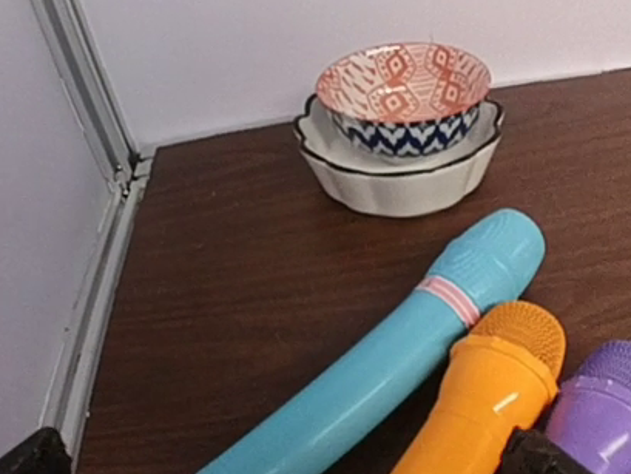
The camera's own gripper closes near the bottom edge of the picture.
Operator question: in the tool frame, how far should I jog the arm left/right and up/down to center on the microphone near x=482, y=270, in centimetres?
right by 9.1; down by 3.8
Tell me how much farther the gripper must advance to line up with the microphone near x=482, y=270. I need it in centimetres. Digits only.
13.2
